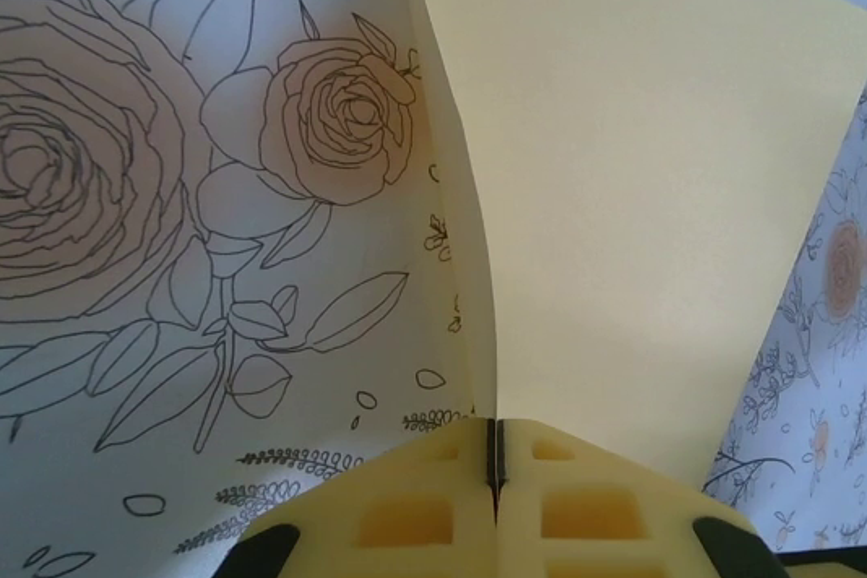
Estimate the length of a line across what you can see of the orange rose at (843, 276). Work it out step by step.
Physical size ≈ 3.8 cm
Edge pixels: (843, 223), (843, 317)
Size in the image = 317 - 223 = 94 px
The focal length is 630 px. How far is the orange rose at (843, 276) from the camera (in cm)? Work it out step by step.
Depth = focal length · physical size / size in the image = 630 · 3.8 / 94 = 25.5 cm
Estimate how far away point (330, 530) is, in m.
0.06
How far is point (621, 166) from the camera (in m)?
0.12
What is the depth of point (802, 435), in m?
0.23
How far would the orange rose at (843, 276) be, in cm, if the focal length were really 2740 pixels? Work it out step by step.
Depth = focal length · physical size / size in the image = 2740 · 3.8 / 94 = 110.8 cm
